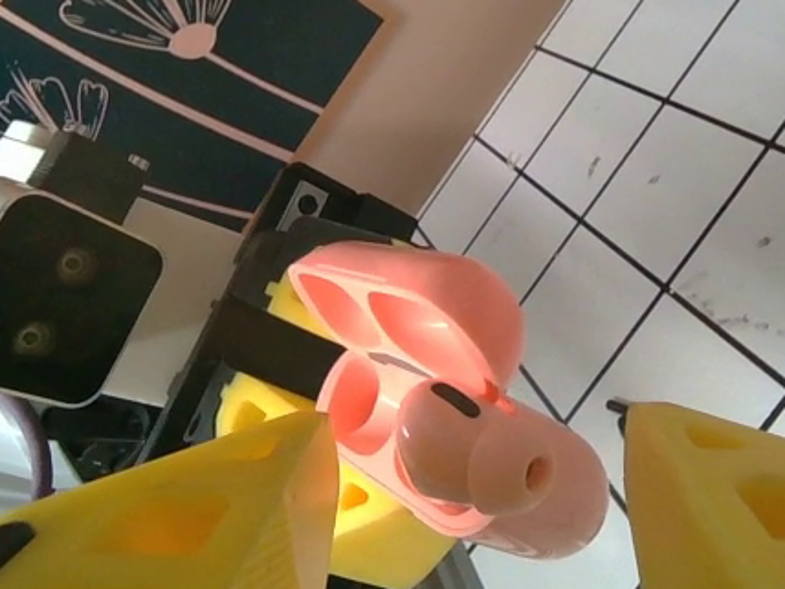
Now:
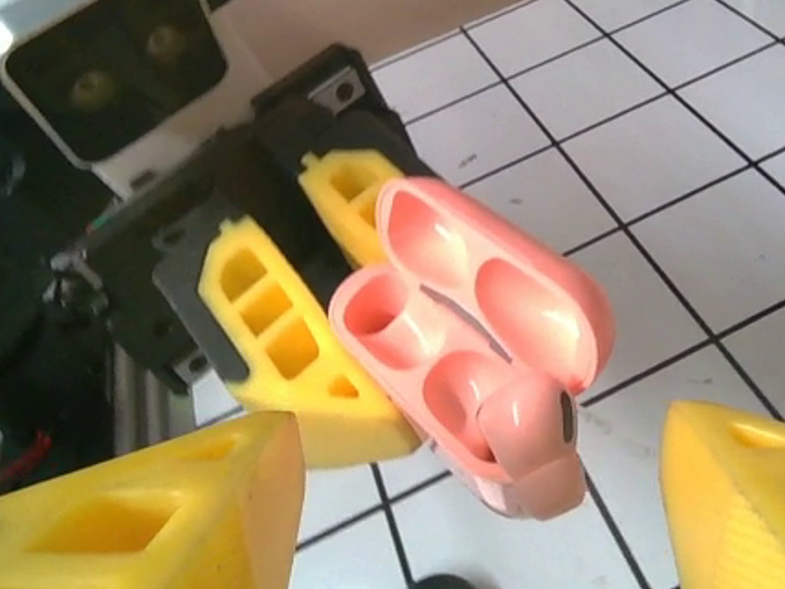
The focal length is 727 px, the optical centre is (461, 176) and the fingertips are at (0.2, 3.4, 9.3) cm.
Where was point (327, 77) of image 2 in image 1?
[288, 202]
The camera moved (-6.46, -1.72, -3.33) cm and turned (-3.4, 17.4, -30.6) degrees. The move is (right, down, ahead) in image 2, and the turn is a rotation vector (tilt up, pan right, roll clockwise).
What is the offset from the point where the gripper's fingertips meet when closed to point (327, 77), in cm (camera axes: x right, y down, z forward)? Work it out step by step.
In image 1: (288, 202)
Lens distortion: small
Corrected for the turn = (288, 202) rotated by (3.4, -17.4, 30.6) degrees = (63, -6)
Disparity in x = 63 − 327 = -264 px
Pixels from centre = 63 − 461 = -398 px
Depth = (focal length × move right − pixels from centre × move ahead) ÷ disparity = (727 × (-6.46) − (-398) × (-3.33)) ÷ (-264) = (-4696.42 − 1325.34) ÷ (-264) = -6021.76 ÷ (-264) = 22.8 cm
Right of the camera = (x − centre x) × depth ÷ focal length = (327 − 461) × 22.8 ÷ 727 = -4.2 cm
Down from the camera = (y − centre y) × depth ÷ focal length = (77 − 176) × 22.8 ÷ 727 = -3.1 cm
Offset = (right, down, depth) − fingertips = (-4.2, -3.1, 22.8) − (0.2, 3.4, 9.3) = (-4.4, -6.5, 13.5) cm
Between the fingers? no
